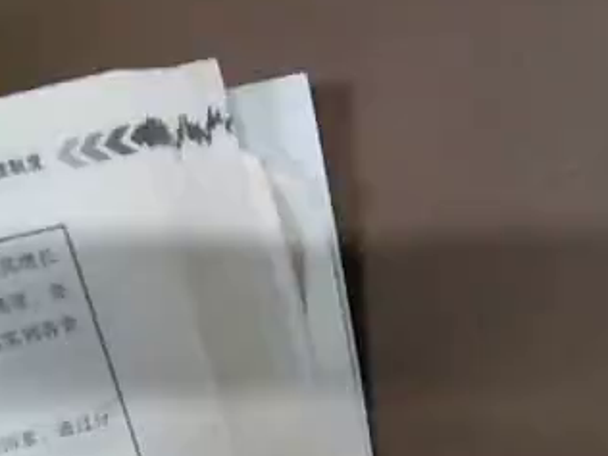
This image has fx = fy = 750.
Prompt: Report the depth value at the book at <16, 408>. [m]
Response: 0.141

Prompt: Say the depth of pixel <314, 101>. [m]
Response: 0.147

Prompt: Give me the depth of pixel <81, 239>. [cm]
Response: 13.7

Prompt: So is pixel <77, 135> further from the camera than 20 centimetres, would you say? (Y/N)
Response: N

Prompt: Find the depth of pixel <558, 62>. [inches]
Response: 5.3

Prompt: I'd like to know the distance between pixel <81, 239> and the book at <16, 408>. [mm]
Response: 36

